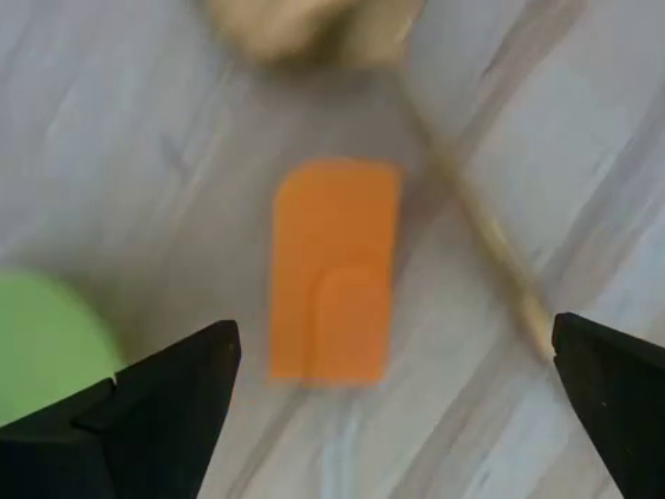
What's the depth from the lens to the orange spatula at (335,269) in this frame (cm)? Close to 11.7 cm.
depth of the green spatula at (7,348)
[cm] Close to 10.5 cm.
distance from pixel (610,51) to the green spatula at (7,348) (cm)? Roughly 16.9 cm.
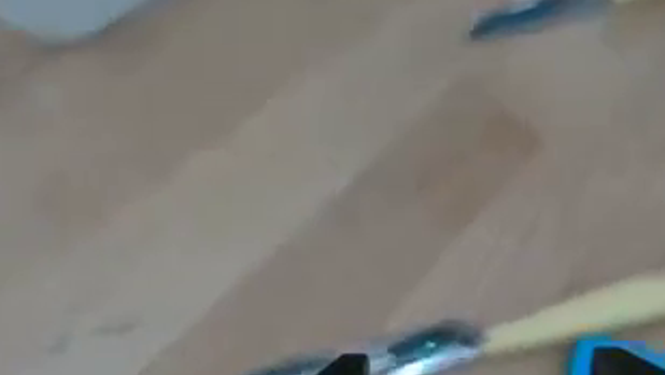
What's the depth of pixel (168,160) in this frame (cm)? Close to 26.6 cm.
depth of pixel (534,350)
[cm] Close to 26.2 cm.
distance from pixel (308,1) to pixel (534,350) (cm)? Roughly 18.3 cm.
